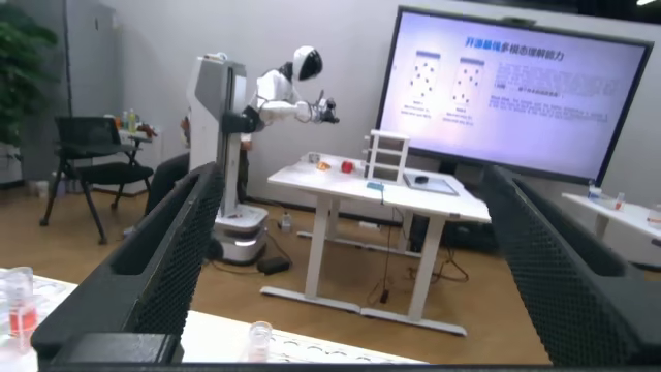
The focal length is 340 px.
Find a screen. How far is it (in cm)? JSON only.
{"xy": [516, 88], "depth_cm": 269.8}
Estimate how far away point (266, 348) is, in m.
0.442
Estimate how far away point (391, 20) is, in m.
2.963
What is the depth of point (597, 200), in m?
2.435
